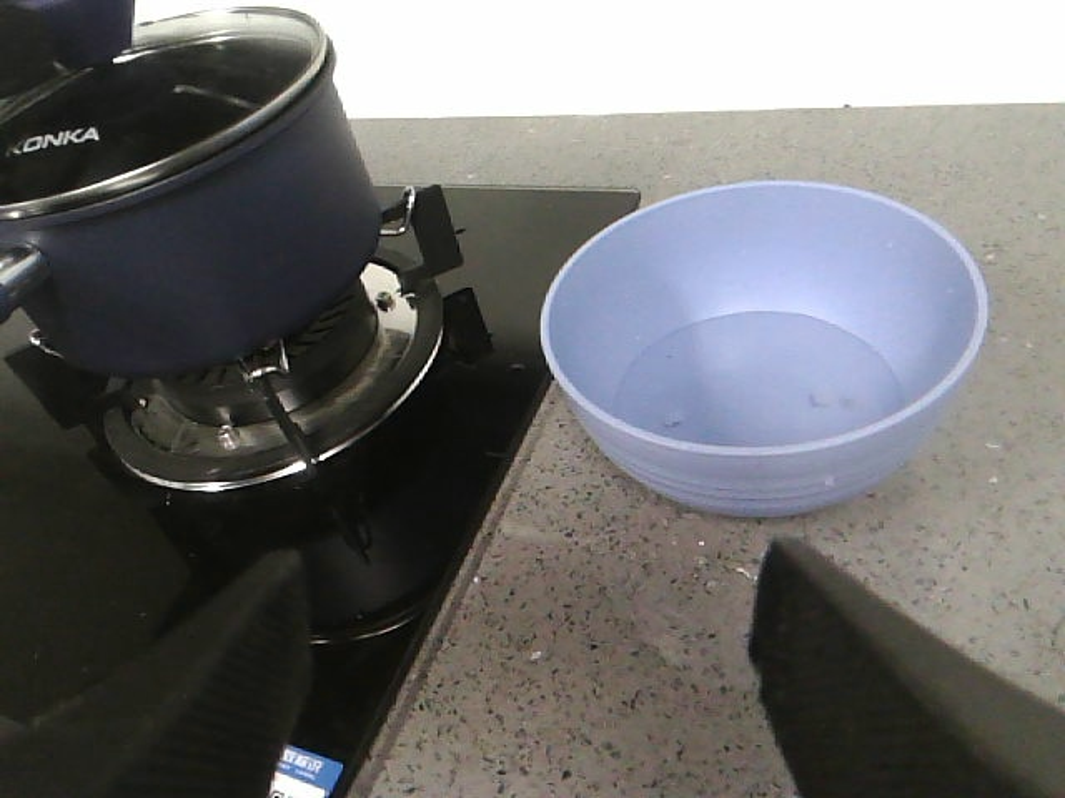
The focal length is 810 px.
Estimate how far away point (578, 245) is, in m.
0.454
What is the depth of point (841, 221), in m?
0.324
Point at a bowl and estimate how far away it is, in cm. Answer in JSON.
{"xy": [759, 344], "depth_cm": 35.1}
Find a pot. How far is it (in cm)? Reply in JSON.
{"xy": [190, 208], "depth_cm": 28.9}
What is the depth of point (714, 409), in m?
0.336
